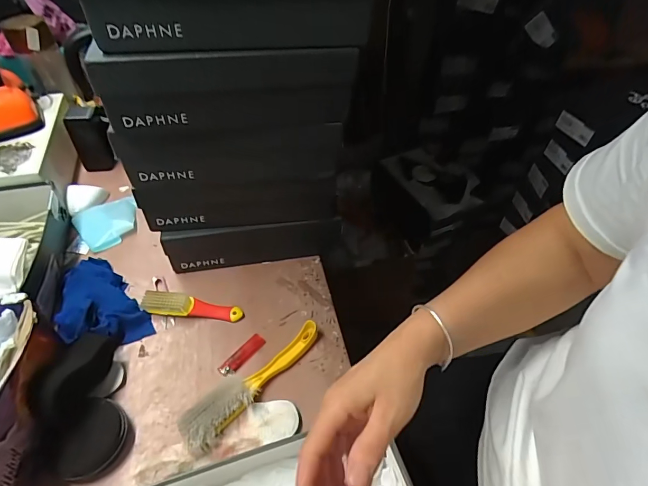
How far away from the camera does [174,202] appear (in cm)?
58.7

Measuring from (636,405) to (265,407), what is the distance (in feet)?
1.436

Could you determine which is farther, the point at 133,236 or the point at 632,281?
the point at 133,236

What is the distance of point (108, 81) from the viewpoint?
0.426 meters

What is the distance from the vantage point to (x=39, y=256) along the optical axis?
629mm

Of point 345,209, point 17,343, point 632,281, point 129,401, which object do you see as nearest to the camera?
point 632,281

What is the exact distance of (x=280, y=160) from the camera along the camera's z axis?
539 mm

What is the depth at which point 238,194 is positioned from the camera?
59.1cm

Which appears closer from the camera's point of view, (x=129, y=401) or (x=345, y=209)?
(x=129, y=401)

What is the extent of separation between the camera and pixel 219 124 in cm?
48.6

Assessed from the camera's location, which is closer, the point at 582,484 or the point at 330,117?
the point at 582,484

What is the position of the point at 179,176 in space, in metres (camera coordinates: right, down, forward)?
(-0.201, -0.093, 0.551)

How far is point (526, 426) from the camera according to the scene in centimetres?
33.7

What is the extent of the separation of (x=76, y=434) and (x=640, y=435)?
1.877 feet

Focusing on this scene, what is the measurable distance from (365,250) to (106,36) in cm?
81.9

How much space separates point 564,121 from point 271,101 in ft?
2.622

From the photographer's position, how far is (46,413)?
0.469 metres

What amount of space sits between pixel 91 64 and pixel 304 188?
30.2 centimetres

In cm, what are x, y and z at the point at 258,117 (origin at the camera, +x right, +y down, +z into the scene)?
(-8.1, -15.6, 49.0)

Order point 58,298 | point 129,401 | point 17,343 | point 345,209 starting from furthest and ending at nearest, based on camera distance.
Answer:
point 345,209 → point 58,298 → point 129,401 → point 17,343

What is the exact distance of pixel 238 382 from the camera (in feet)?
1.812

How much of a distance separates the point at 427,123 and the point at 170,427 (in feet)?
3.453

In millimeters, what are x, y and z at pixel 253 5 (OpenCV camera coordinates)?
(-70, -235, 391)
